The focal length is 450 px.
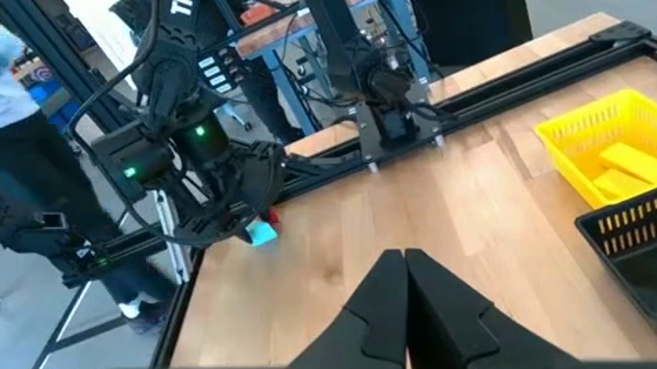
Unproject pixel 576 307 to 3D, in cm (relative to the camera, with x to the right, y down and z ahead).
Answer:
(21.3, 10.6, 36.1)

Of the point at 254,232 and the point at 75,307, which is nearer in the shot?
the point at 254,232

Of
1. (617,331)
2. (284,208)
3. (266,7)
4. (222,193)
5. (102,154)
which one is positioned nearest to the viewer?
(617,331)

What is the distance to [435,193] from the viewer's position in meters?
0.565

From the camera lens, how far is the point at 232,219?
564 millimetres

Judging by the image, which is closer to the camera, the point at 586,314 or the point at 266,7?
the point at 586,314

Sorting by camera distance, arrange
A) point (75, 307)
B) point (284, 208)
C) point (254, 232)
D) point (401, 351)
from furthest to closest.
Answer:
point (75, 307)
point (284, 208)
point (254, 232)
point (401, 351)

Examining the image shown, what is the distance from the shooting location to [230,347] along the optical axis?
51.8 centimetres

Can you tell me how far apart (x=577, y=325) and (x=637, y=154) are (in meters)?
0.207

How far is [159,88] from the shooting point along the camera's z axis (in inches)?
19.26

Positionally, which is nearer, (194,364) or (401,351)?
(401,351)

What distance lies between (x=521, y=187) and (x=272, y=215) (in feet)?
1.177

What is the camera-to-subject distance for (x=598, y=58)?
1.955 feet

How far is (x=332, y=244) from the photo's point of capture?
0.580 meters

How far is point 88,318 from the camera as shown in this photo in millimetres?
2322

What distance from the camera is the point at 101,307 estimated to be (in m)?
2.351

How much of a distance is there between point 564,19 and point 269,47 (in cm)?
184.4

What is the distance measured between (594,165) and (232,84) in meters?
1.769

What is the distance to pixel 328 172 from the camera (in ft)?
2.288

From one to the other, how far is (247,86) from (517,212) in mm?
1779

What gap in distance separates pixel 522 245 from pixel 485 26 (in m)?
2.216

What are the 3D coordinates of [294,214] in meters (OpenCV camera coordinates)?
(-0.051, 0.045, 0.679)

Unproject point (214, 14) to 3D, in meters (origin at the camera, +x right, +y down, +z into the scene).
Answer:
(-0.488, -0.734, 1.966)
